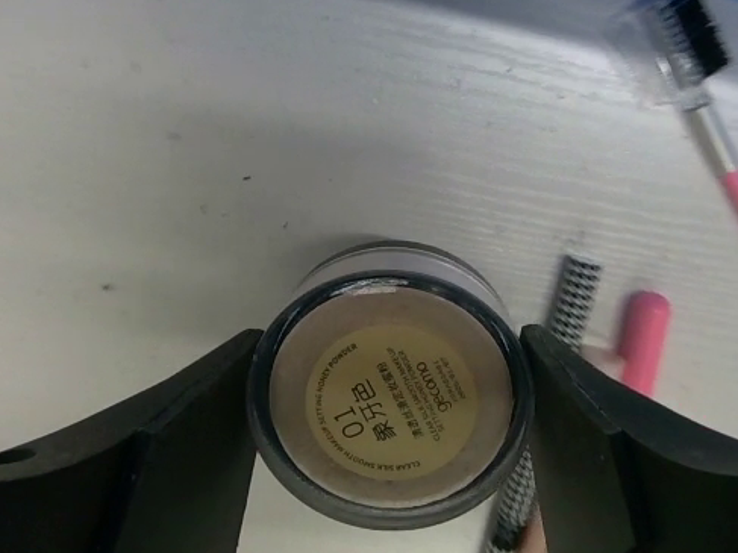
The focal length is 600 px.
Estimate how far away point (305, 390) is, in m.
0.121
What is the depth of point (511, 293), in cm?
17.4
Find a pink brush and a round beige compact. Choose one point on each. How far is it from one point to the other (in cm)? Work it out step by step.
Pink brush: pixel (690, 49), depth ≈ 15.4 cm
Round beige compact: pixel (390, 393), depth ≈ 12.2 cm
Gap in the image plane ≈ 11.2 cm
Depth gap = 15.4 − 12.2 = 3.2 cm
Total distance = √(gap in the image plane² + depth gap²) = √(11.2² + 3.2²) = 11.6 cm
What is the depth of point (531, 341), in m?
0.131
